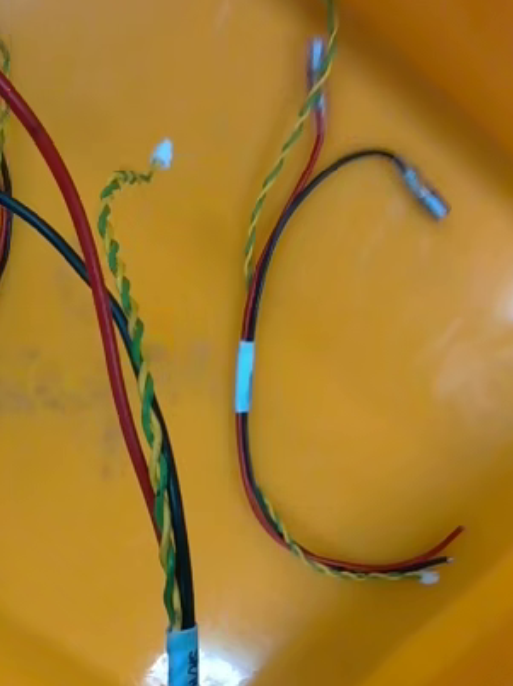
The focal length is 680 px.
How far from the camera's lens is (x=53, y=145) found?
0.191 metres

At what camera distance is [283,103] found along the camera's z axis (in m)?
0.195

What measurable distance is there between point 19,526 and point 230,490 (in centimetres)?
7.6

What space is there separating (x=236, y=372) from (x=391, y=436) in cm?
5.5

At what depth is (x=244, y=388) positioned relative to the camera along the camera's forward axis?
20.9 centimetres

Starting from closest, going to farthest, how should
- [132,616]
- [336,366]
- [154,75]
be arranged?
[154,75]
[336,366]
[132,616]

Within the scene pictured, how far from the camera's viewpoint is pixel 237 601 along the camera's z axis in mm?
234

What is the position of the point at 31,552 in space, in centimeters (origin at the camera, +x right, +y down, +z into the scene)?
(-8.0, 7.4, 22.7)

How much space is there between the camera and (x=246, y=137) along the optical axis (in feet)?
0.645

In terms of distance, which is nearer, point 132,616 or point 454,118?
point 454,118

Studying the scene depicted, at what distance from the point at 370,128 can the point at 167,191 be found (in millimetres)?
59

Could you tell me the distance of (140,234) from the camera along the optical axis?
0.662 ft

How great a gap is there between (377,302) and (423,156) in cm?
4.2

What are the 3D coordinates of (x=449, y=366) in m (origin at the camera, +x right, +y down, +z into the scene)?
(0.059, 0.008, 0.215)

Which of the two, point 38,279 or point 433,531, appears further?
point 433,531

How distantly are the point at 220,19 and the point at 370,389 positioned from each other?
0.114m

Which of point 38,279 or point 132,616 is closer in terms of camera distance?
point 38,279

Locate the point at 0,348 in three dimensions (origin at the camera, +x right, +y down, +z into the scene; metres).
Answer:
(-0.081, 0.002, 0.209)

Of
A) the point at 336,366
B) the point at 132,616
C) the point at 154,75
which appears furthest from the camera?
the point at 132,616

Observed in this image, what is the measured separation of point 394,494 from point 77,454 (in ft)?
0.349

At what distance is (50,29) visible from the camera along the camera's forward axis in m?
0.188

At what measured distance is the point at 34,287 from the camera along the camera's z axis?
0.670ft

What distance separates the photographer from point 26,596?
0.231 m
